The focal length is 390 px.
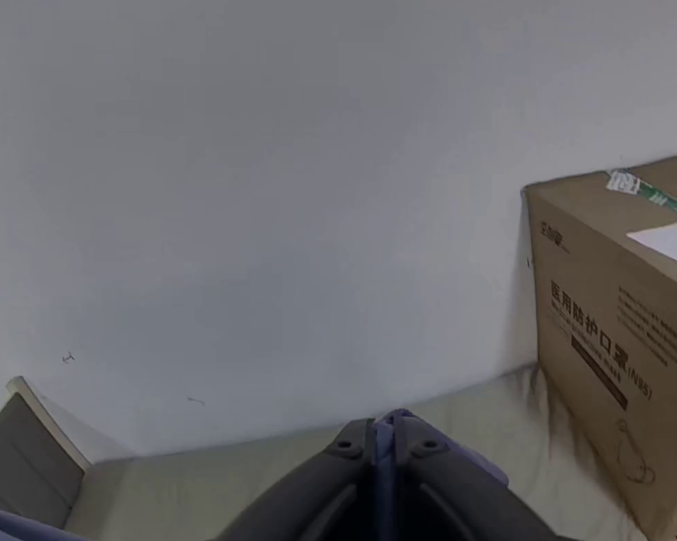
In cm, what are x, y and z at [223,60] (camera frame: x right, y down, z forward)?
(-23.1, -40.1, 67.3)

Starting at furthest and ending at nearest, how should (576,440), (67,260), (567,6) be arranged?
(67,260) → (576,440) → (567,6)

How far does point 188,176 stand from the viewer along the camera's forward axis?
0.762m

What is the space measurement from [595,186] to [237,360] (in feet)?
3.000

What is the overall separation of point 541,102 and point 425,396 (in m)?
0.779

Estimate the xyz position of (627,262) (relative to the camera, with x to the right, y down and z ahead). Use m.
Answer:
(0.419, -0.010, 0.466)

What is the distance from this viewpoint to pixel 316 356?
0.931m

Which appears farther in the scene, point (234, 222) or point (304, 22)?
point (234, 222)

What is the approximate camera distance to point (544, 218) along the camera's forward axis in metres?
0.726

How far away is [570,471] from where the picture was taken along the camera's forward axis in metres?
0.654

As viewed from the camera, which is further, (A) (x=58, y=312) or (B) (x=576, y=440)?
(A) (x=58, y=312)

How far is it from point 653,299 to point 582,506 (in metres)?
0.458

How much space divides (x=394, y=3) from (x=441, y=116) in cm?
24.6

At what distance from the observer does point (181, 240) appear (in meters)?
0.814

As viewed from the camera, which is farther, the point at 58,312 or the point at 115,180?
the point at 58,312

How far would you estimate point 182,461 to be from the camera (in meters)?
1.030

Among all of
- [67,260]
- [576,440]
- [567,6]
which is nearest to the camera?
[567,6]

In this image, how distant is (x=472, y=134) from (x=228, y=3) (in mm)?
555

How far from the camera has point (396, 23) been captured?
25.49 inches

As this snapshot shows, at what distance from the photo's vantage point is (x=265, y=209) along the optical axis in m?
0.793

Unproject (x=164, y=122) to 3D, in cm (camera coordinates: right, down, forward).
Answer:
(-35.9, -29.6, 71.6)

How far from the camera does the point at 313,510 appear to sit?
0.068m

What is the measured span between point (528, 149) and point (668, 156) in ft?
1.397
